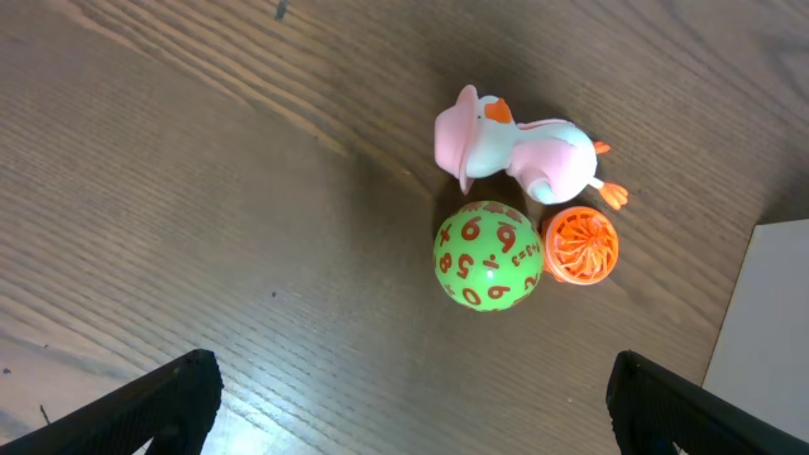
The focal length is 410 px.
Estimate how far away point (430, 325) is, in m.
0.28
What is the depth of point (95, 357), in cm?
24.7
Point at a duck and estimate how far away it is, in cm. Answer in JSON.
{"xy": [511, 144], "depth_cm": 25.3}
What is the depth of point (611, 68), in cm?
31.8
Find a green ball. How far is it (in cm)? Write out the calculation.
Pixel: (489, 257)
Opposite edges: (487, 201), (487, 311)
Size in pixels = 311 − 201 = 110 px
True size ≈ 6.3 cm
Distance from the camera = focal length × true size ÷ size in pixels = 410 × 6.3 ÷ 110 = 23.5 cm
